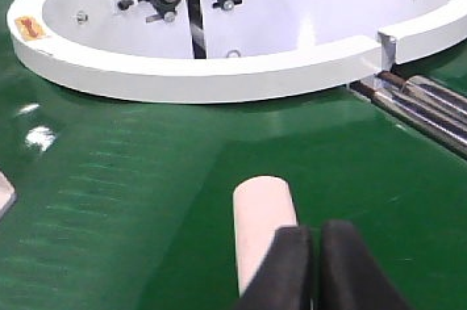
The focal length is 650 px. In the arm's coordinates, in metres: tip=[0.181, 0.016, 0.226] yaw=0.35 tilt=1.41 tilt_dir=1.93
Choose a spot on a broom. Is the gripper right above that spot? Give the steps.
Broom: at (261, 216)
Going straight down, the gripper lands: below the picture
Offset right in the picture ≈ -0.033 m
Offset up in the picture ≈ 0.230 m
Picture right, in the arm's axes = (cos(yaw), sin(yaw)) = (cos(0.35), sin(0.35)) = (0.939, 0.343)
Picture up, in the arm's axes = (-sin(yaw), cos(yaw)) = (-0.343, 0.939)
Move = offset right × picture right + offset up × picture up = -0.033 × (0.939, 0.343) + 0.230 × (-0.343, 0.939) = (-0.110, 0.205) m
New position = tip + move = (0.181, 0.016) + (-0.110, 0.205) = (0.071, 0.221) m
Distance to move = √((-0.110)² + 0.205²) = 0.233 m
Lined up (within 0.02 m)? 0.233 ≥ 0.02, so no
